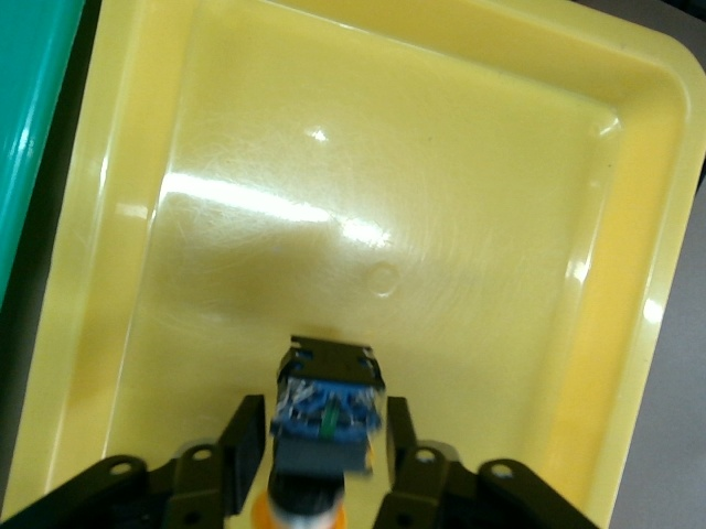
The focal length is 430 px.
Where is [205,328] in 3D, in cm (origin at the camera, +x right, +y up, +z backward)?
(-6.9, -2.9, -19.5)

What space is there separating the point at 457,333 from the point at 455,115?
10.9 cm

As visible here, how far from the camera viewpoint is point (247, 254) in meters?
0.196

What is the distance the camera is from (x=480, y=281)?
217mm

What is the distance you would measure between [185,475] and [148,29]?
0.520 ft

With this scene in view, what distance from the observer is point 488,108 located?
8.34 inches

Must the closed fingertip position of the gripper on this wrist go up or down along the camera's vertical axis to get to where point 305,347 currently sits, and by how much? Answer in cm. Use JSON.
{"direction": "up", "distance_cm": 2.8}

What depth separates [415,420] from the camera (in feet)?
0.708

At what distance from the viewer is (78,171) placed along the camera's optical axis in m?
0.157

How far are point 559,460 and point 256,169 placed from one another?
0.213 metres

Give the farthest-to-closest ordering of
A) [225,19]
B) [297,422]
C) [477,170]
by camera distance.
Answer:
1. [477,170]
2. [225,19]
3. [297,422]

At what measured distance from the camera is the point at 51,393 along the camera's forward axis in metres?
0.162

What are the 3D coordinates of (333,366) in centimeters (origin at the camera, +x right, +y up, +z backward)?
(-0.8, -3.6, -15.2)

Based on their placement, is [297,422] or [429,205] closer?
[297,422]

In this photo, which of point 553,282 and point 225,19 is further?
point 553,282

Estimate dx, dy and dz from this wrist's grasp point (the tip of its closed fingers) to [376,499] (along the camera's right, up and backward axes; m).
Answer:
(0.021, -0.059, -0.051)

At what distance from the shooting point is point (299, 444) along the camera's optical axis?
0.133 meters

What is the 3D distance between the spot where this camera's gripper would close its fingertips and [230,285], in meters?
0.076

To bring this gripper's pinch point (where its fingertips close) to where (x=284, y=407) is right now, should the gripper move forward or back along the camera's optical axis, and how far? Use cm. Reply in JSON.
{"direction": "back", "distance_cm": 2.7}

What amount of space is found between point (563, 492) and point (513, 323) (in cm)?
9.1

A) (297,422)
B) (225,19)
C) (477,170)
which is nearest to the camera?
(297,422)

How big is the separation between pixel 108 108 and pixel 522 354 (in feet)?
0.718

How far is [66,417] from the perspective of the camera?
167 millimetres

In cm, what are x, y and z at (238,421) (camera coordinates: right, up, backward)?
(-3.8, -5.0, -13.7)

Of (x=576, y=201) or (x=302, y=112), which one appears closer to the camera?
(x=302, y=112)

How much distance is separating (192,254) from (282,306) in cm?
4.7

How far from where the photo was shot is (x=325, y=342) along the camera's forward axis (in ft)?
0.582
